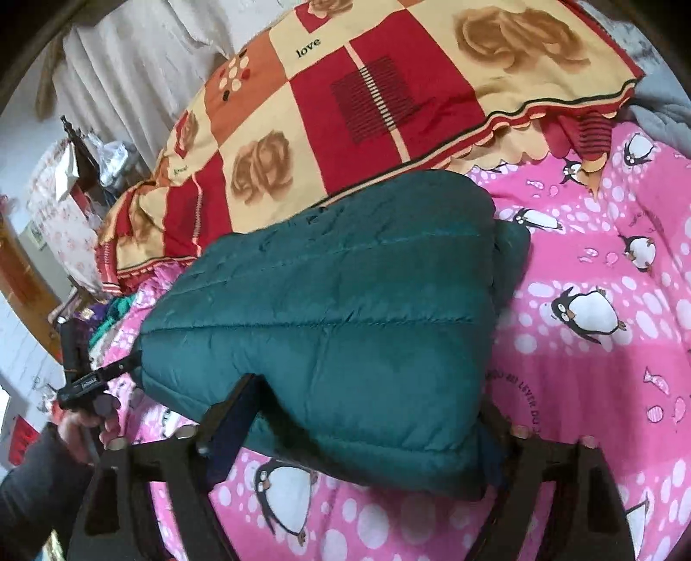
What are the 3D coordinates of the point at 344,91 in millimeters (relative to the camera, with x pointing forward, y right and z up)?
(330, -6, 349)

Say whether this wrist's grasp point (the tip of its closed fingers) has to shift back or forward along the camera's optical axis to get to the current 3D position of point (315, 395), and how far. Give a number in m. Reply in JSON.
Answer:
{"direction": "back", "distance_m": 0.031}

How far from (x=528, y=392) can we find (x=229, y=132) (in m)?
0.693

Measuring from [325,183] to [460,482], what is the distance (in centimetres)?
43.0

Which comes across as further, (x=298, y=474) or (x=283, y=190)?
(x=283, y=190)

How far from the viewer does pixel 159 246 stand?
1.954ft

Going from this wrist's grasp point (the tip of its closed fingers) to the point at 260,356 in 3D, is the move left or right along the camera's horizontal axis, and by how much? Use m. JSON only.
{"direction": "left", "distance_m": 0.043}

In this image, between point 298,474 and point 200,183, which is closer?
point 298,474

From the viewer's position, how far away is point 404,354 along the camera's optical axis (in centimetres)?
8.8

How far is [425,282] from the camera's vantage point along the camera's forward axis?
10.1cm

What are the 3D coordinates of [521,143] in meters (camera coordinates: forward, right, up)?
(0.231, 0.212, 0.200)

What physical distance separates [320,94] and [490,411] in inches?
19.47

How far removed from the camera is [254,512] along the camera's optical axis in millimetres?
124

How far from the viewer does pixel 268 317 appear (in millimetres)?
132

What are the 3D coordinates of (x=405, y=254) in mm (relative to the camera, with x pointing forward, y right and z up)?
(119, 26, 24)

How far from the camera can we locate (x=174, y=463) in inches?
2.13

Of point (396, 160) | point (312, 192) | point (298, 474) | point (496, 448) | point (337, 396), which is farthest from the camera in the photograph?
point (312, 192)

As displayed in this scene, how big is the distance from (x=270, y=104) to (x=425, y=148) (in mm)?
335

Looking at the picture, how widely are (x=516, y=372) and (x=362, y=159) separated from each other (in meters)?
0.360

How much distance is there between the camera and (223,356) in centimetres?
13.6

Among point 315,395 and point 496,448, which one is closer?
point 496,448

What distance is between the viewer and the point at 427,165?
323mm

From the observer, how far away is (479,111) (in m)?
0.248

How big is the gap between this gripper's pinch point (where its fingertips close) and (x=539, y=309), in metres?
0.127

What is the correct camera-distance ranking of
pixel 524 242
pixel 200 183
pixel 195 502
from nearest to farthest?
1. pixel 195 502
2. pixel 524 242
3. pixel 200 183

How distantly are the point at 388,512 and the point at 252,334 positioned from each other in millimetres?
112

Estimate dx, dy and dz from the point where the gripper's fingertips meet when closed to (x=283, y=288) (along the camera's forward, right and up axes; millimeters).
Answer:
(14, -37, 46)
